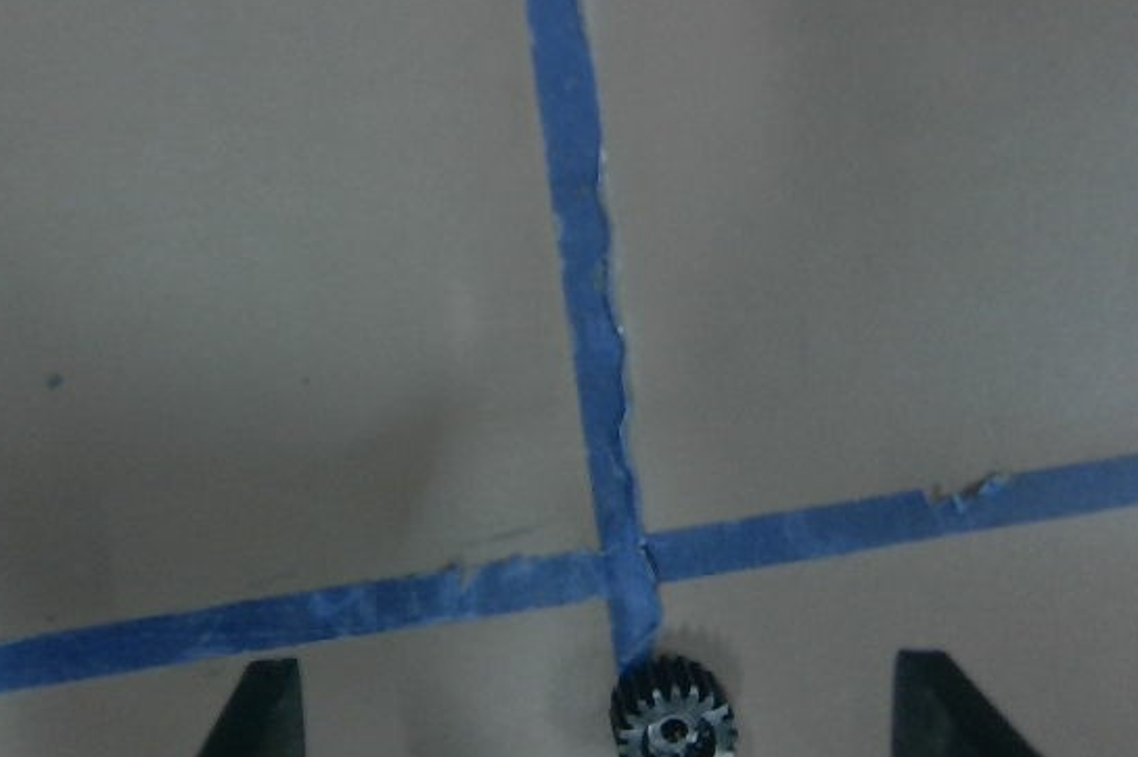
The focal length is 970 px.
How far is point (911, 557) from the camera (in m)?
0.18
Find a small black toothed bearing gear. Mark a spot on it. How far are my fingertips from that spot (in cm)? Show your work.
Where the fingertips would meet: at (591, 675), depth ≈ 16.0 cm
Small black toothed bearing gear: at (674, 732), depth ≈ 17.7 cm
Ahead = object depth - fingertip depth = 17.7 - 16.0 = 1.7 cm
Right of the fingertips ≈ 1.7 cm
Down from the fingertips ≈ 1.7 cm
Total distance = sqrt(ahead^2 + right^2 + down^2) = sqrt(1.7^2 + 1.7^2 + 1.7^2) = 2.9 cm
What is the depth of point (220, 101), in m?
0.16
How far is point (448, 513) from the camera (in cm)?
17.4
